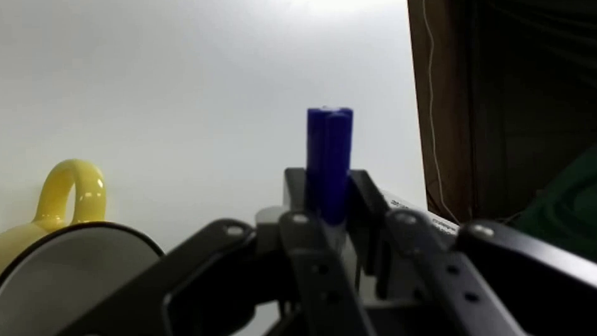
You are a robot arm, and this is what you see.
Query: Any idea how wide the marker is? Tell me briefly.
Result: I'd say 1.4 centimetres.
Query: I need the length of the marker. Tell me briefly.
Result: close to 3.7 centimetres
